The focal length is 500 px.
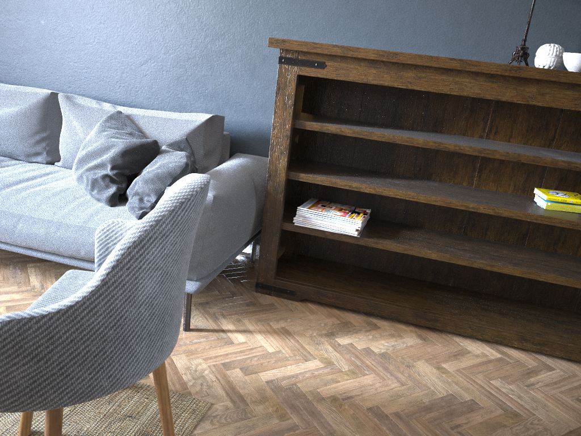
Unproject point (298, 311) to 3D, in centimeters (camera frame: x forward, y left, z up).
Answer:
(232, -4, -40)

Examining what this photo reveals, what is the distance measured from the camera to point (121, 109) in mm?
2554

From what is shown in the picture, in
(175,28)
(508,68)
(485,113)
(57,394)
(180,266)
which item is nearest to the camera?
(57,394)

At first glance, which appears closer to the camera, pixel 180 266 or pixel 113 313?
pixel 113 313

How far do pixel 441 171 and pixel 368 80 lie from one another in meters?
0.66

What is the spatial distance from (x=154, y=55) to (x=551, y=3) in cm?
193

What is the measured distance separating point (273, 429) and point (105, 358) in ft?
2.32

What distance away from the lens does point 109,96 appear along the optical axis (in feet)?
9.32

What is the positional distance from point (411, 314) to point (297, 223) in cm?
66

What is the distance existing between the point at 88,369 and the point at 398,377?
4.05 feet

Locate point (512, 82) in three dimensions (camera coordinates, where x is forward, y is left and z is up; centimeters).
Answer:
(191, -84, 54)

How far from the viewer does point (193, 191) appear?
111cm

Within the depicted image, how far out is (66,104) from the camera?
2.55 meters

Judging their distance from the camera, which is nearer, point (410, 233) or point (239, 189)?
point (239, 189)

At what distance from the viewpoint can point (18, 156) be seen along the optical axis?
2673 millimetres

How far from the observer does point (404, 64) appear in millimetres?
1991

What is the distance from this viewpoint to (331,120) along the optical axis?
2368 millimetres

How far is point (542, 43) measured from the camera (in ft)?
7.26

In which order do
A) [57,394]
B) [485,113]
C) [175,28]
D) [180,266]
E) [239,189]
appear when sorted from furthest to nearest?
1. [175,28]
2. [485,113]
3. [239,189]
4. [180,266]
5. [57,394]

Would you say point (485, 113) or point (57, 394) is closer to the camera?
point (57, 394)

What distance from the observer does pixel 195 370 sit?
181 cm

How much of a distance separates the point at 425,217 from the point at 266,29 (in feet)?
4.03

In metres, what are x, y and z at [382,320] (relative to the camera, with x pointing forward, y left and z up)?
(2.34, -0.43, -0.44)
